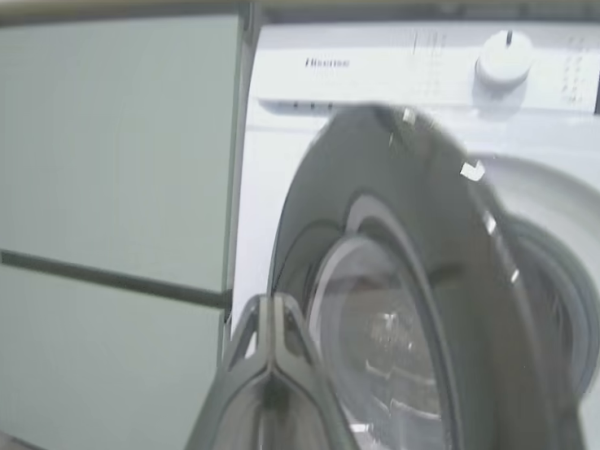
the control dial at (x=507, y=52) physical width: 6 centimeters
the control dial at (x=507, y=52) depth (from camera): 42 centimeters
